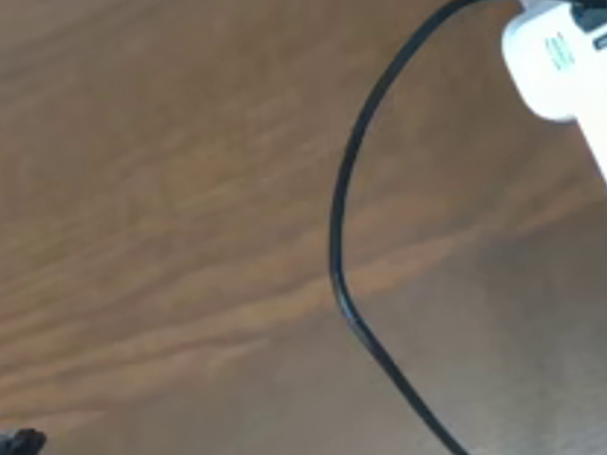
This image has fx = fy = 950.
The distance from the camera to point (494, 377) is forty-seven centimetres.
The camera is separated from point (91, 80) by fifty-seven centimetres.
Measured from the camera, point (456, 118) is forty-eight centimetres away.
Point (217, 173) and point (275, 21) are nine centimetres apart.
